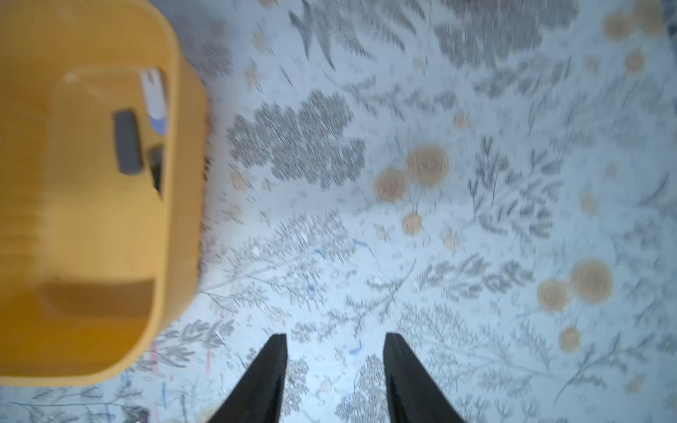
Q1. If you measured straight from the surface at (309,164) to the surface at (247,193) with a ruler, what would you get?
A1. about 2.5 inches

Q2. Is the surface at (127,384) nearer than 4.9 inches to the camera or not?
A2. no

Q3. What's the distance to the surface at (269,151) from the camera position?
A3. about 8.8 inches

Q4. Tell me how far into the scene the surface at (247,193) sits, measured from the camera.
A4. about 8.7 inches

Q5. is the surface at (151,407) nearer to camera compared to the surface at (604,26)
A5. yes

